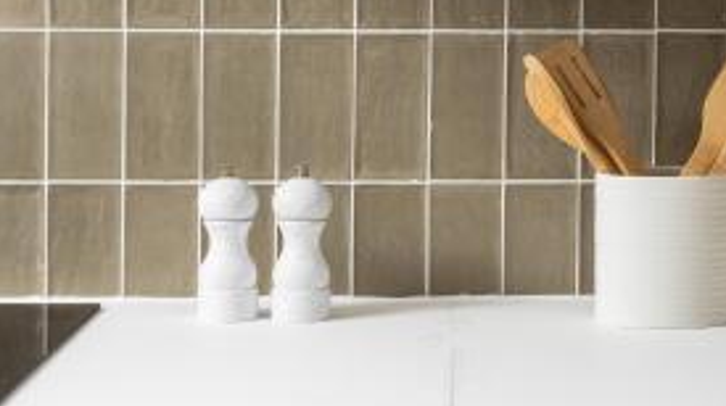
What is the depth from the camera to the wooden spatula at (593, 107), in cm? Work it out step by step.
Edges: (555, 41), (615, 174)
Physical size across the view ≈ 16.0 cm
Size in the image = √((615 - 555)² + (174 - 41)²) = 146 px
Focal length ≈ 1490 px
Depth = focal length · physical size / size in the image = 1490 · 16.0 / 146 = 163.3 cm
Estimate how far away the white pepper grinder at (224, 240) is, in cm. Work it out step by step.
Edges: (227, 175), (227, 323)
Physical size across the view ≈ 16.3 cm
Size in the image = 323 - 175 = 148 px
Depth = focal length · physical size / size in the image = 1490 · 16.3 / 148 = 164.1 cm
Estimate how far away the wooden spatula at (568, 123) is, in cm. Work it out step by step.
Edges: (525, 55), (602, 173)
Physical size across the view ≈ 15.3 cm
Size in the image = √((602 - 525)² + (173 - 55)²) = 141 px
Depth = focal length · physical size / size in the image = 1490 · 15.3 / 141 = 161.7 cm
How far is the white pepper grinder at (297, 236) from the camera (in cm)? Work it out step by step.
Edges: (301, 168), (300, 323)
Physical size across the view ≈ 17.1 cm
Size in the image = √((301 - 300)² + (323 - 168)²) = 155 px
Depth = focal length · physical size / size in the image = 1490 · 17.1 / 155 = 164.4 cm
